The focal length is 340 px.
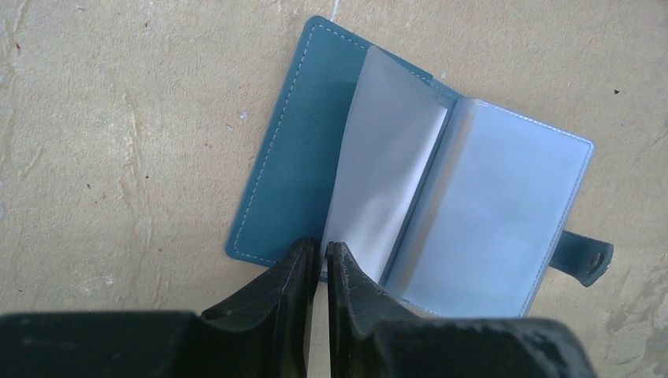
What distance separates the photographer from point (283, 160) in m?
0.15

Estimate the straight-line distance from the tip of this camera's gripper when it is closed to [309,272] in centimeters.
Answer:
1.7

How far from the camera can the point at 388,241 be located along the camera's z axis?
158 millimetres

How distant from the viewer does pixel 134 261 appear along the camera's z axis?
0.14m

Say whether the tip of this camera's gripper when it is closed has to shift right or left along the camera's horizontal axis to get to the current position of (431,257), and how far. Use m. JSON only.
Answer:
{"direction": "right", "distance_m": 0.049}

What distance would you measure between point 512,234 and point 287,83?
0.12 metres

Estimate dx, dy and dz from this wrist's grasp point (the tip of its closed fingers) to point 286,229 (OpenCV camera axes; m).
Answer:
(-0.016, -0.007, 0.004)

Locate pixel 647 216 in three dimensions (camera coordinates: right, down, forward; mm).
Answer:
(189, 16, 206)

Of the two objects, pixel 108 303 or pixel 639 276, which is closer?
pixel 108 303

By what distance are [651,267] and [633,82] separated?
11.7 cm

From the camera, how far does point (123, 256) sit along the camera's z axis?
5.45 inches

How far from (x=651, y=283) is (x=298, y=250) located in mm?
237

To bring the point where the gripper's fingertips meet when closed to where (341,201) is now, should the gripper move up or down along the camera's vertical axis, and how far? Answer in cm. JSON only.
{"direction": "up", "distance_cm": 2.0}

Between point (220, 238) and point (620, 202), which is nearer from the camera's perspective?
point (220, 238)

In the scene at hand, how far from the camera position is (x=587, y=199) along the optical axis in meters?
0.19

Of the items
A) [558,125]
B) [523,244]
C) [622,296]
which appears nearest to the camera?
[523,244]

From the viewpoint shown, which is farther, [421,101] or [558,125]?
[558,125]

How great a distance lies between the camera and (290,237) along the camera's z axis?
153 millimetres

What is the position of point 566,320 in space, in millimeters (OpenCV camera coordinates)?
(138, 78, 204)

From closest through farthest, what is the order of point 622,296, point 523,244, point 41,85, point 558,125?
point 41,85 < point 523,244 < point 558,125 < point 622,296

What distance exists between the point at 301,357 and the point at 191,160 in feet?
0.29

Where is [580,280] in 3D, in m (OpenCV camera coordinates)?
(0.113, 0.042, 0.157)

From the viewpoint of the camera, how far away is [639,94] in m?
0.19

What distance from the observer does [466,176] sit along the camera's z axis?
149 mm

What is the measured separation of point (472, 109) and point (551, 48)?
0.07 metres

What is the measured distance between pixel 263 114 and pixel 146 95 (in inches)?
1.78

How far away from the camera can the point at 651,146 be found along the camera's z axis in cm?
19.8
